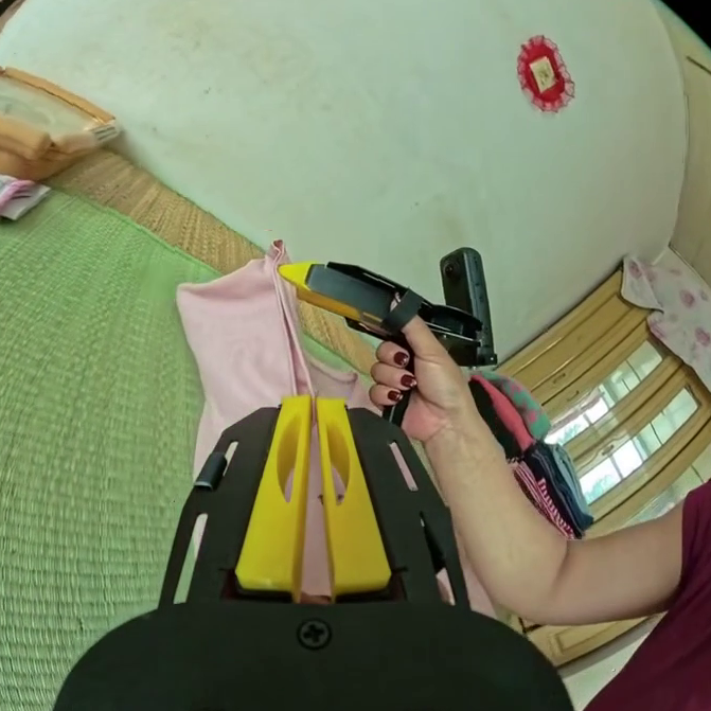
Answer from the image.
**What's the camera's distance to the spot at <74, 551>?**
Somewhere near 11.1 centimetres.

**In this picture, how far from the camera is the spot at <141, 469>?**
Looks like 20.1 centimetres.

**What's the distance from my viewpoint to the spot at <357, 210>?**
The spot at <357, 210> sits about 87.6 centimetres away.

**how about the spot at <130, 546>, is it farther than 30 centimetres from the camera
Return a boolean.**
false

